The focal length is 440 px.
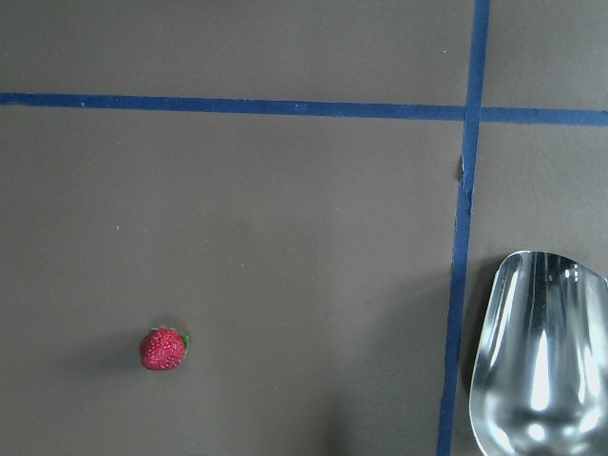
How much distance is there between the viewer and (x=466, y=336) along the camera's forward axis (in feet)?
1.04

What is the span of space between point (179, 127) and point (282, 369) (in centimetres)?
19.7

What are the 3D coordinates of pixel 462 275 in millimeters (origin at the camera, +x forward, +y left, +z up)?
(313, -112, -35)

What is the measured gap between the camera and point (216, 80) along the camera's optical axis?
0.32 meters

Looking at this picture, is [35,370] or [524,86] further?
[35,370]

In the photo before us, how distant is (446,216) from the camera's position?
31.1 cm

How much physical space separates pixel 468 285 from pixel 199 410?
0.23 metres

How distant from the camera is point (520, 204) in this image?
0.30 m

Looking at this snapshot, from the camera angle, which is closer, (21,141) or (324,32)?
(324,32)

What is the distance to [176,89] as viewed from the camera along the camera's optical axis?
32.5 centimetres

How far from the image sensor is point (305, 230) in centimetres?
32.3

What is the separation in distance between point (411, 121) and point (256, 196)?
123 mm

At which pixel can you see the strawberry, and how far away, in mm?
(165,350), 317 mm

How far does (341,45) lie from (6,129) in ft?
0.88

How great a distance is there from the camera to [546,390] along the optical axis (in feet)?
0.96

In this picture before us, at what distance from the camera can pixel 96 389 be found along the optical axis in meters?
0.35

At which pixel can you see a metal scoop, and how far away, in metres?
[537, 361], 0.293 metres

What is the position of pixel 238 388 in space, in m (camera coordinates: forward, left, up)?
(0.338, 0.051, -0.124)

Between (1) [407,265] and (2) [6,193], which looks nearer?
(1) [407,265]
